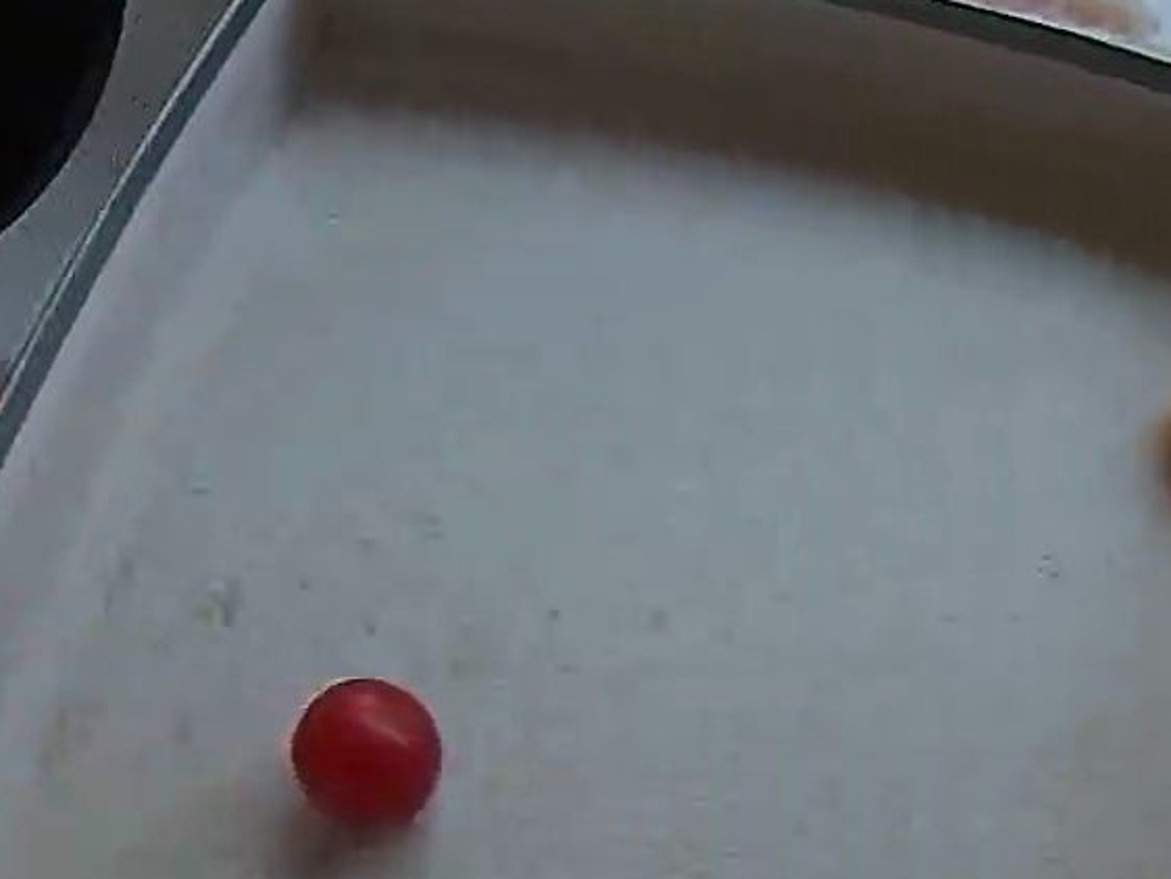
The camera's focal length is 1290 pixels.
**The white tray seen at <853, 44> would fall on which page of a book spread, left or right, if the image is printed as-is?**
Right

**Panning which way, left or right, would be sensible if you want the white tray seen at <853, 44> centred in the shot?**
Right

